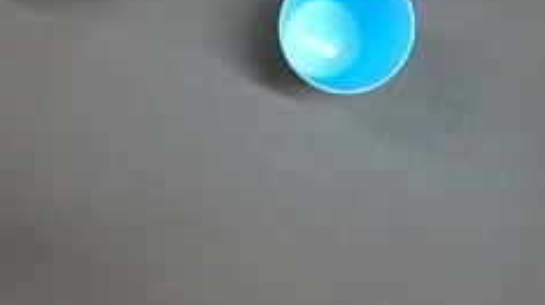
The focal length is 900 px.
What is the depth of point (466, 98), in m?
0.588
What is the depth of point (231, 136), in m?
0.593
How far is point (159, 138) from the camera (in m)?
0.594
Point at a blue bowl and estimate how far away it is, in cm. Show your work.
Location: (345, 12)
Endpoints: (280, 27), (415, 27)
Apparent size = 415 - 280 = 135 px
Real size: about 8.8 cm
Distance from the camera = focal length * real size / apparent size = 900 * 8.8 / 135 = 58.7 cm
